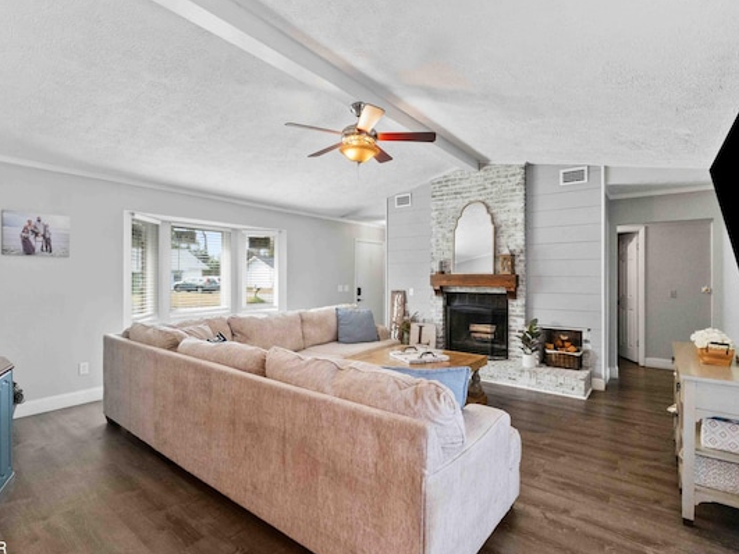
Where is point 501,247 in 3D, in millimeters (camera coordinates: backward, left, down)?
(-5434, -1756, -399)

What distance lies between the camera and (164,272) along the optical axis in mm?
5006

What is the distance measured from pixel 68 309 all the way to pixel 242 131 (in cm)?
253

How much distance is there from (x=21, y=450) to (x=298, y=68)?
11.3 ft

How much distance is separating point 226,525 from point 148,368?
1.31 meters

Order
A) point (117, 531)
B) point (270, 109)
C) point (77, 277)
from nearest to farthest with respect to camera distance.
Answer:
point (117, 531) < point (270, 109) < point (77, 277)

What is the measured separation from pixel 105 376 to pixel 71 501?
1.38 metres

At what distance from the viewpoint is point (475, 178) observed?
566 centimetres

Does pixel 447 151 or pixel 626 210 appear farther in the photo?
pixel 626 210

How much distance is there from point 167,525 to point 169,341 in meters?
1.25

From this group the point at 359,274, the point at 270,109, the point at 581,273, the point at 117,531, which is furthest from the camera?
the point at 359,274

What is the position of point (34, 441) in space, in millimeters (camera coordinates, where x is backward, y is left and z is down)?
(-3075, 2669, 1311)

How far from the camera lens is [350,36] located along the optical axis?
7.84ft

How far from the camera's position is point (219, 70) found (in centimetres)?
272

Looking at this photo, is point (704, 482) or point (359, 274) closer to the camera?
point (704, 482)

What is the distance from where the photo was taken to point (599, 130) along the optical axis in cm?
347

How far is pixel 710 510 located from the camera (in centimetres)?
237

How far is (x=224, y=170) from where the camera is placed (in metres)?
4.51

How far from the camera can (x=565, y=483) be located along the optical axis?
103 inches

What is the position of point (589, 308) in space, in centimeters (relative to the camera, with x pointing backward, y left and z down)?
(-488, -260, 37)

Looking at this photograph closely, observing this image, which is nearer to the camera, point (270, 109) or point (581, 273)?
point (270, 109)

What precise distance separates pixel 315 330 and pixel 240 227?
2065 mm

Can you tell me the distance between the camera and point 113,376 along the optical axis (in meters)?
3.30
